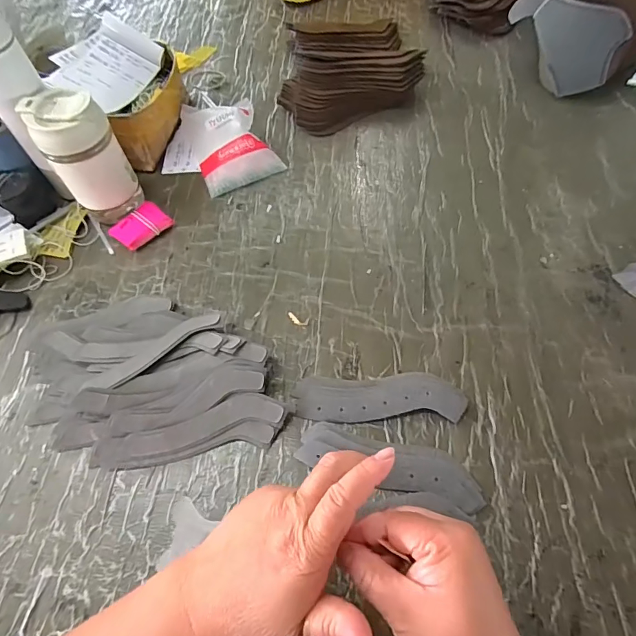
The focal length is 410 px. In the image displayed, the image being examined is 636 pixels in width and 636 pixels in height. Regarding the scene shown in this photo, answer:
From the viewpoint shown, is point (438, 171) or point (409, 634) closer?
point (409, 634)

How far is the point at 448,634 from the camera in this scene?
0.213 meters

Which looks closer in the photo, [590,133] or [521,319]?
[521,319]

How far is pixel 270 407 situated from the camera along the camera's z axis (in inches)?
16.40

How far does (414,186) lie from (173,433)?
0.447 meters

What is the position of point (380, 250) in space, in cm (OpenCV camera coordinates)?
(8.0, -8.8, 53.5)

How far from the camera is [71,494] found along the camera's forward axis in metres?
0.401

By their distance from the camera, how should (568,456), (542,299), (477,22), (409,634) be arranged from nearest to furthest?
(409,634)
(568,456)
(542,299)
(477,22)

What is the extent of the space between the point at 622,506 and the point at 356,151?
54.0cm

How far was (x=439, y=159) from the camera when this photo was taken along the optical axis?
613mm

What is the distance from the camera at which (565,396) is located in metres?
0.425

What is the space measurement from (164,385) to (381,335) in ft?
0.787

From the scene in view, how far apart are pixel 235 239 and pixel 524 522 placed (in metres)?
0.449

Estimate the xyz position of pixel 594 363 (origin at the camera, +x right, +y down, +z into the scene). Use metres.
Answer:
(0.295, 0.048, 0.442)

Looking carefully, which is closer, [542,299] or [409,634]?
[409,634]

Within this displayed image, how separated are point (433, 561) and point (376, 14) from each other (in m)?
0.947

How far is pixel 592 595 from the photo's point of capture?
0.339 m

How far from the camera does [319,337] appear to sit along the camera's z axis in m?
0.474

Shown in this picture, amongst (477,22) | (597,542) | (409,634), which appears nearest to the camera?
(409,634)

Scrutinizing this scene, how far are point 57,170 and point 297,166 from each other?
310 mm

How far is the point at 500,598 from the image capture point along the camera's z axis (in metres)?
0.231

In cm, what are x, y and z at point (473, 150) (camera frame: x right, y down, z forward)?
(23.2, -25.0, 61.7)

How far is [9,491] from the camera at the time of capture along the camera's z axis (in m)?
0.403
